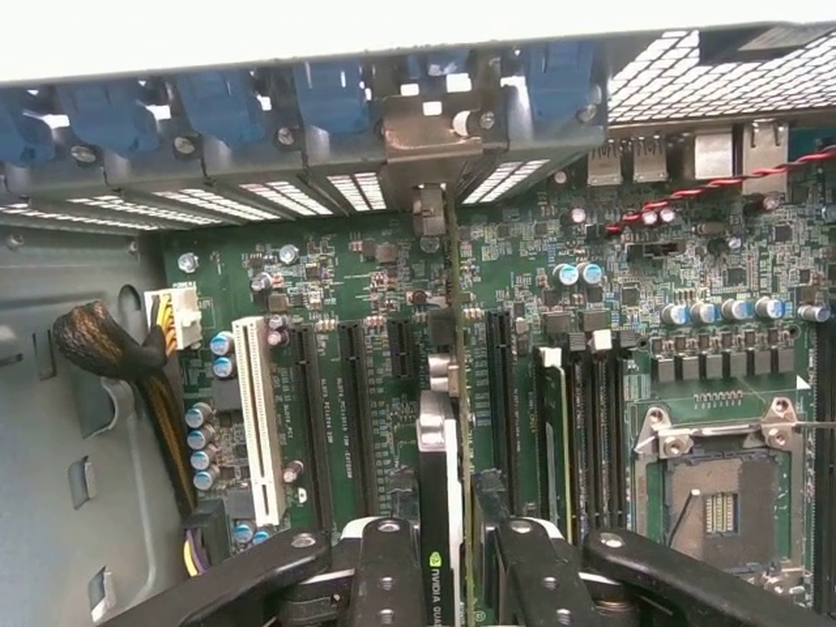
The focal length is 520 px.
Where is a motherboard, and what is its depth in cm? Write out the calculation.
Position in the image: (636, 366)
Edges: (184, 398), (814, 388)
Size in pixels = sqrt((814 - 184)**2 + (398 - 388)**2) = 630 px
Physical size ~ 27.8 cm
Depth = focal length * physical size / size in pixels = 520 * 27.8 / 630 = 22.9 cm
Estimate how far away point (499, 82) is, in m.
0.105
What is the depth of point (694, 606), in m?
0.084
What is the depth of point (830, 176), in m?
0.218
